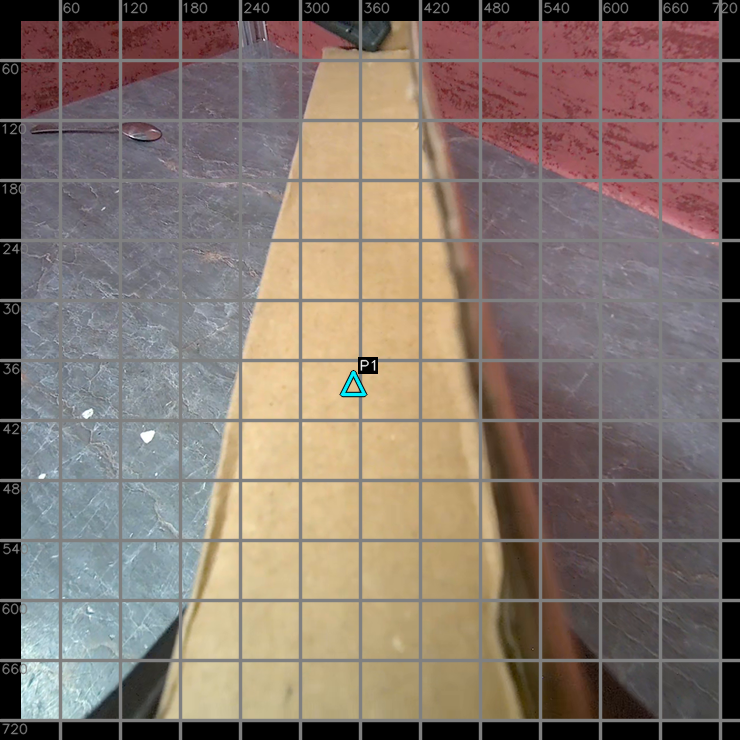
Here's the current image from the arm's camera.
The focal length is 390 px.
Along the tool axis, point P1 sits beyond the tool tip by 1.3 centimeters.
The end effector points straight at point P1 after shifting 0.0 centimeters to the left and 4.4 centimeters up.
